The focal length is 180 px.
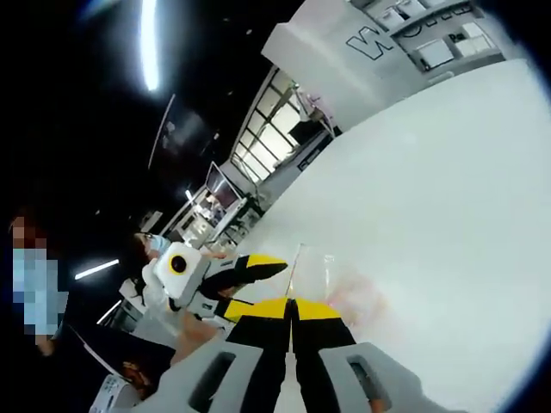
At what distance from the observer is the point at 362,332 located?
0.467 ft

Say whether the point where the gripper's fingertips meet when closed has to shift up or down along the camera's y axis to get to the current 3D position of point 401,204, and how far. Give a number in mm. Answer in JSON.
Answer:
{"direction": "up", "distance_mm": 71}

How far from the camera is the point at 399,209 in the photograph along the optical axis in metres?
0.237

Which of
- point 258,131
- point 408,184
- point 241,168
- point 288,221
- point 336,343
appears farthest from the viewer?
point 241,168

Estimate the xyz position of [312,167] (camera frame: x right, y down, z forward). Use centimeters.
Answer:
(15.2, -27.8, 103.7)

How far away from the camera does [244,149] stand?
542.3cm

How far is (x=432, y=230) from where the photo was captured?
16.3 cm

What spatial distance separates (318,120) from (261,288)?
2688 millimetres

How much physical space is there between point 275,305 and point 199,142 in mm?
841

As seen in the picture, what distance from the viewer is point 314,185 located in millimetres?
690

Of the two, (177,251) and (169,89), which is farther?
(169,89)

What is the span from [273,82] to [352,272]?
4.198 metres

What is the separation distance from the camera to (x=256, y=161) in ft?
18.089

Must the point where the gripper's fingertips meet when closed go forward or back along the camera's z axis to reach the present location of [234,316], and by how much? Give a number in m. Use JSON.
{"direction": "forward", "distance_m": 0.048}

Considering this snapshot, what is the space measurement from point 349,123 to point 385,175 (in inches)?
100.46

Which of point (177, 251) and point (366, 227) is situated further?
point (366, 227)

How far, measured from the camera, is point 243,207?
855 millimetres

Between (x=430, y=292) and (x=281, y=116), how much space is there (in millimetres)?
4445

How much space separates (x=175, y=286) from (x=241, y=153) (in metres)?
5.943

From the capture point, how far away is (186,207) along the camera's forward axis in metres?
5.301

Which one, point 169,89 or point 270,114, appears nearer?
point 169,89

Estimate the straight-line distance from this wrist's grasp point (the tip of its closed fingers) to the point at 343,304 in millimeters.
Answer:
102

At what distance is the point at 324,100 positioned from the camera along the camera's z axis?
2.334m

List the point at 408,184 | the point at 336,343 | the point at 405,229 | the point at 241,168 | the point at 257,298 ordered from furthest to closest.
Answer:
the point at 241,168, the point at 257,298, the point at 408,184, the point at 405,229, the point at 336,343

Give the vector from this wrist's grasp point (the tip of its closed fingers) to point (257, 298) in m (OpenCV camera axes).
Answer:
(-0.071, 0.120, 0.222)

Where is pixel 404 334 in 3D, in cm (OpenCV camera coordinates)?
(10.3, 10.5, 10.8)

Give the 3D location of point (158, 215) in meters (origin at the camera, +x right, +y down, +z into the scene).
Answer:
(-3.782, 0.026, 4.438)
